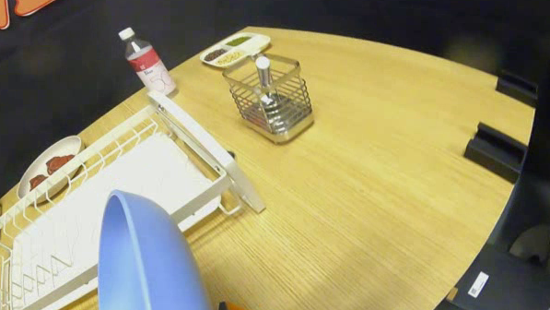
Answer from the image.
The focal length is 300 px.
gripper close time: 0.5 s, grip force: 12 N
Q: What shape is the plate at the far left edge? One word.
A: Oval
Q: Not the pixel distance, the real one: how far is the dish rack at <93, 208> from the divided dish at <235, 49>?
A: 517 millimeters
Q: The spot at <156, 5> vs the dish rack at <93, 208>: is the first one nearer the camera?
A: no
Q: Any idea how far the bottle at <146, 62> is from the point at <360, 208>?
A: 481 millimeters
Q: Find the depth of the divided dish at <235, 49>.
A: 681 millimeters
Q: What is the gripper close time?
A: The gripper close time is 0.5 s.
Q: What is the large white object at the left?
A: a dish rack
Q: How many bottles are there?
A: There is one bottle.
